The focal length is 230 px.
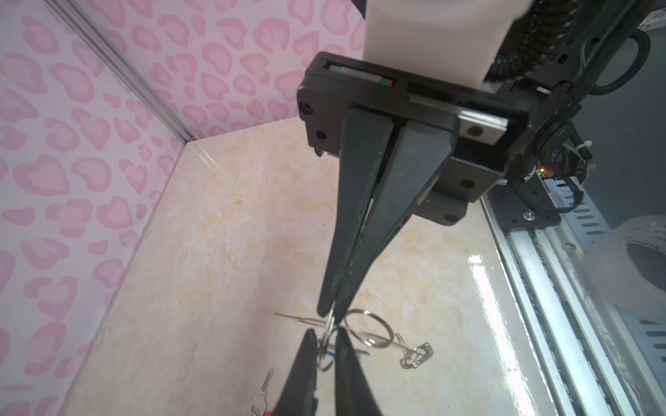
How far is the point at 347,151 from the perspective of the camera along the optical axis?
9.6 centimetres

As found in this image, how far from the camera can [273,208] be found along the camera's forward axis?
0.48 meters

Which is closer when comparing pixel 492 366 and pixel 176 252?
pixel 492 366

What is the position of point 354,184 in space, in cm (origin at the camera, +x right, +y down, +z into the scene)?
(1.2, -0.9, 9.4)

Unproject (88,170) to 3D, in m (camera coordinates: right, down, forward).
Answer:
(-0.497, -0.074, 0.492)

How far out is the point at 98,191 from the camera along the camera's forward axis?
19.95 inches

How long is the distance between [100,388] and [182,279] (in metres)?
0.20

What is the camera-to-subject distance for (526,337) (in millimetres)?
276

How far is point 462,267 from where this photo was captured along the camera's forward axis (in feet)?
1.09

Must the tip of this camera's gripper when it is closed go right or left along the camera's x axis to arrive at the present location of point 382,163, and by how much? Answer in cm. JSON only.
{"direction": "right", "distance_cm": 2.7}

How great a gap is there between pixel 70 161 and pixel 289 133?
17.63 inches

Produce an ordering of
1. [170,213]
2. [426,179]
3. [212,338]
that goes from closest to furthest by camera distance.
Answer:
[426,179] < [212,338] < [170,213]

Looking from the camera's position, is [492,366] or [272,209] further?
[272,209]

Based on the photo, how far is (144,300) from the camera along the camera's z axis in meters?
0.46

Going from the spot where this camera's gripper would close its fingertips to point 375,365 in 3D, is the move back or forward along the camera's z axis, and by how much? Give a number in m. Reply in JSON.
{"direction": "forward", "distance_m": 0.209}

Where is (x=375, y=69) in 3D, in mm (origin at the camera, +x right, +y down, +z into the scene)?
(24, -60, 108)

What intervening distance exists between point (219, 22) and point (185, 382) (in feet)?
2.15

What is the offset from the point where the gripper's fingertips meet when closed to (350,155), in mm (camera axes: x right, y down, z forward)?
(12, -71, 2)

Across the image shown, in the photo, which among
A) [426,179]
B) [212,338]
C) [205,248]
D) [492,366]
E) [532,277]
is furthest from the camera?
[205,248]

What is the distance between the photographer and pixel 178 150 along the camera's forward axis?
718 mm

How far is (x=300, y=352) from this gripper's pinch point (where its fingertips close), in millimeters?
17

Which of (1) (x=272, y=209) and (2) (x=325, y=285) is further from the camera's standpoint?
(1) (x=272, y=209)

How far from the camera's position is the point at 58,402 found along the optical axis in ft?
1.34

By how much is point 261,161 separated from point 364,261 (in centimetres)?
52.3

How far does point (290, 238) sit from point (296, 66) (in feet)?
1.36

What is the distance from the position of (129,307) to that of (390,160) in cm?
58.4

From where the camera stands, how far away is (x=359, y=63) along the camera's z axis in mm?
110
